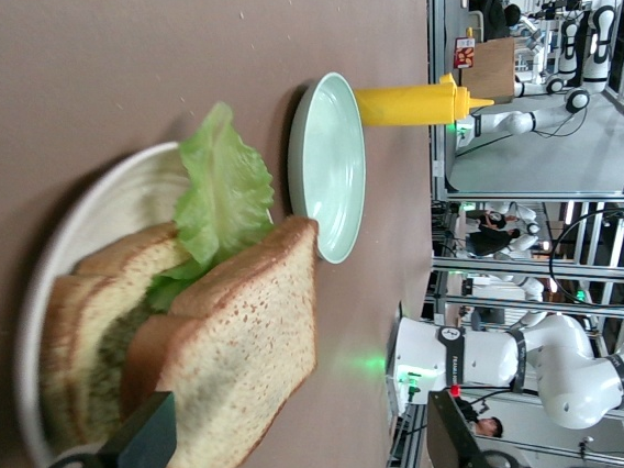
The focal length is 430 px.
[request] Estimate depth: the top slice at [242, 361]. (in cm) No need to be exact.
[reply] 21
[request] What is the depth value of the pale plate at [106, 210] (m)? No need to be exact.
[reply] 0.20
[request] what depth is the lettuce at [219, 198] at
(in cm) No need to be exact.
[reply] 24
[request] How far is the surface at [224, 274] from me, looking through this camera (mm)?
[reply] 211
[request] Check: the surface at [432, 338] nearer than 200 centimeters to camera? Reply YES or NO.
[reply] YES
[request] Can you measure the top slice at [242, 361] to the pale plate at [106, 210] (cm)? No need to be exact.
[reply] 10
